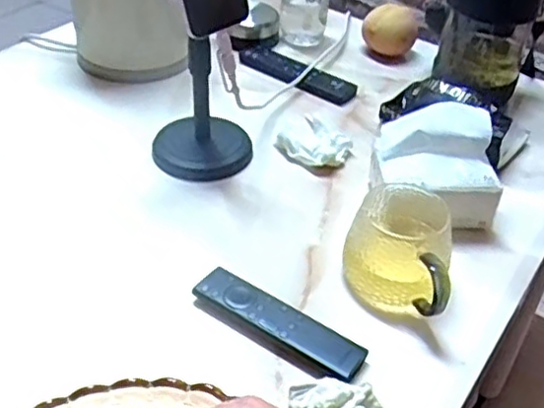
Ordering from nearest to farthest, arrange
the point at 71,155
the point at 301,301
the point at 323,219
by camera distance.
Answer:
the point at 301,301
the point at 323,219
the point at 71,155

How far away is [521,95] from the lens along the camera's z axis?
91.5 cm

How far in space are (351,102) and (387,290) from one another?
34.7 cm

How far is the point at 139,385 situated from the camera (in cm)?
44.9

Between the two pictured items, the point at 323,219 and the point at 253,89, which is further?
the point at 253,89

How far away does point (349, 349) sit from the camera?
1.774 ft

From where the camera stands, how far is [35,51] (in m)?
0.929

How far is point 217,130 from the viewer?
0.756 metres

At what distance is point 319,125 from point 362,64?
19.4 cm

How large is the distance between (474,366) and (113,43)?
1.987 ft

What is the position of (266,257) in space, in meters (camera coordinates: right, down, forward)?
(-0.005, 0.051, 0.629)

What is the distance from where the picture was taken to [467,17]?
816 millimetres

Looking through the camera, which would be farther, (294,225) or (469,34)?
(469,34)

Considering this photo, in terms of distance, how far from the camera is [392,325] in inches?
23.02

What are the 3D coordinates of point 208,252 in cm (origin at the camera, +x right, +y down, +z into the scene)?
(-5.9, 4.6, 63.4)

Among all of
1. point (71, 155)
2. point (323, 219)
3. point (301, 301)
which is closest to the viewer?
point (301, 301)

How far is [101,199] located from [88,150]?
0.097 metres

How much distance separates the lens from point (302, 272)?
628mm

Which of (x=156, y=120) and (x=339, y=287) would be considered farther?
(x=156, y=120)

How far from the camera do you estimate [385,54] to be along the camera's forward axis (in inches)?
37.09

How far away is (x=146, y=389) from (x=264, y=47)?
0.617m

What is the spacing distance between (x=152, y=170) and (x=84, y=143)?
9.9cm

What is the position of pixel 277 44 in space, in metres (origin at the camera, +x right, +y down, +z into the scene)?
(0.009, -0.230, 0.972)
